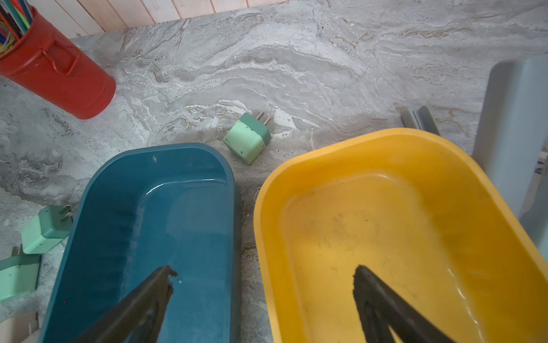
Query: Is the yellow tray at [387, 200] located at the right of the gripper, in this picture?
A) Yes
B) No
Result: A
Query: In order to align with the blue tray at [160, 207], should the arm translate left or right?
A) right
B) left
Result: B
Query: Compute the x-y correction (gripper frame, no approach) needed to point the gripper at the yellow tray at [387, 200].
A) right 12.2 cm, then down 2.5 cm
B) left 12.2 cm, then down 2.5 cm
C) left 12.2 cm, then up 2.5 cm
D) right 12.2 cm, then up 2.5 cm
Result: A
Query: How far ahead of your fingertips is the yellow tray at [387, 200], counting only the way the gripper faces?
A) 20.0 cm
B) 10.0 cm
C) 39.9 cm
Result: B
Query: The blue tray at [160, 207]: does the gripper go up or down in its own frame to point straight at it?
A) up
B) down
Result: B
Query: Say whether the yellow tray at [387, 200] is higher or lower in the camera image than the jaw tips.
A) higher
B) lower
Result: A
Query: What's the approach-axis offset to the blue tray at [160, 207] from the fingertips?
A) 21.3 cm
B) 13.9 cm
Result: B
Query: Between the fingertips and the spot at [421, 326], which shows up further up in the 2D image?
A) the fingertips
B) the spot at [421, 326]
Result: A
